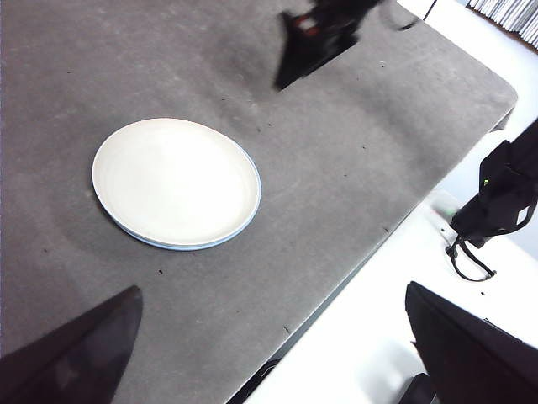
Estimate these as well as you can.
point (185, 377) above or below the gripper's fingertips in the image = Below
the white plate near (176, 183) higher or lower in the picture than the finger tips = Higher
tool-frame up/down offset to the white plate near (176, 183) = Down by 3.2 inches
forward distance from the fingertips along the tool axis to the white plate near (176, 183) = 14.8 inches
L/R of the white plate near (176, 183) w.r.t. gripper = Left
